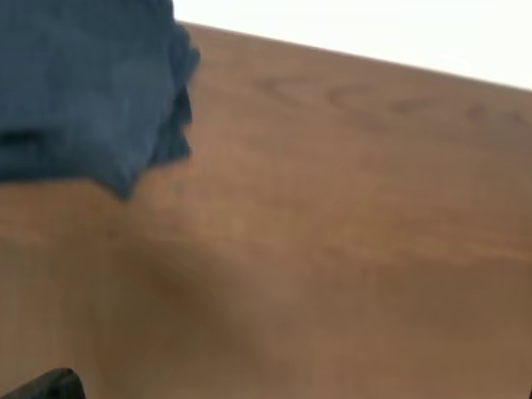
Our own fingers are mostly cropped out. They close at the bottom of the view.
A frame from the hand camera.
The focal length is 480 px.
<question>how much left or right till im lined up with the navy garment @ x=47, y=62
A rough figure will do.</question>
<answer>235 millimetres left</answer>
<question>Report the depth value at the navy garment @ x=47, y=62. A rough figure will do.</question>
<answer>422 millimetres</answer>
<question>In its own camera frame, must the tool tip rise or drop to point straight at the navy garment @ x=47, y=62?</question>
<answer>Up</answer>
